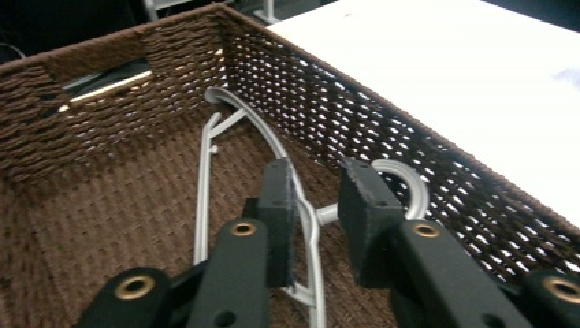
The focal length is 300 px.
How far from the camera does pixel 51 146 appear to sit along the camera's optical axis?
0.925 feet

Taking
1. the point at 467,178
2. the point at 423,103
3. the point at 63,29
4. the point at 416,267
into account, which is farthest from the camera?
the point at 63,29

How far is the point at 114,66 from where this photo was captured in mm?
280

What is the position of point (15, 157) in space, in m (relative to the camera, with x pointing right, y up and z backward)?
(-0.249, 0.006, -0.267)

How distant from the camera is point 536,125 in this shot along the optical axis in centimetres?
39.2

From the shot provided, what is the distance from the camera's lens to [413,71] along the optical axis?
1.522 ft

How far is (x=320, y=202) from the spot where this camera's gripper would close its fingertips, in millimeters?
171

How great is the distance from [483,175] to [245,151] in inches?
8.82

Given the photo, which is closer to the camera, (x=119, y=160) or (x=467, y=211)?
(x=467, y=211)

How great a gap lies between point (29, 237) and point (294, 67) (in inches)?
10.58

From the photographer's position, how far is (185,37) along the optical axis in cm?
31.2

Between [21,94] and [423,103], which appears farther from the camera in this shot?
[423,103]

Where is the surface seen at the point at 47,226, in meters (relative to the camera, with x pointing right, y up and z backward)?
(-0.218, -0.056, -0.264)

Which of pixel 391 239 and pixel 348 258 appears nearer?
pixel 391 239

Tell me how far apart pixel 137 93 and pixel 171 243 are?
163mm

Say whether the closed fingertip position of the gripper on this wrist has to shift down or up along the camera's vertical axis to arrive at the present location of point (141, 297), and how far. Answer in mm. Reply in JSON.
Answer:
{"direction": "down", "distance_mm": 17}

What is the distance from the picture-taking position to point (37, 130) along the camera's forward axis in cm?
26.7

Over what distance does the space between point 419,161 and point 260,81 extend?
19.0 cm

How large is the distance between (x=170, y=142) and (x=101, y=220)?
0.106 metres

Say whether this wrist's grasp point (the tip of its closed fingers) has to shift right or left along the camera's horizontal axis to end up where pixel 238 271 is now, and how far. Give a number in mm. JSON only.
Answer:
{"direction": "left", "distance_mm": 19}

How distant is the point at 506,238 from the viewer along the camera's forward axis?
19.0 cm

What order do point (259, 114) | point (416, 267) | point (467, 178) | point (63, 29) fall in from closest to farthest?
point (416, 267) → point (467, 178) → point (259, 114) → point (63, 29)

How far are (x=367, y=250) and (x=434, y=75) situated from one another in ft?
1.511

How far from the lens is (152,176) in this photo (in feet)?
0.994

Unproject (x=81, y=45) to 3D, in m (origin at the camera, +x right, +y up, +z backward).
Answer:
(-0.181, 0.103, -0.256)

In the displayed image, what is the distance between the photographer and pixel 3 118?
245mm

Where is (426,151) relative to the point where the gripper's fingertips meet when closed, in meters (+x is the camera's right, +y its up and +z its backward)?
(0.087, 0.017, -0.097)
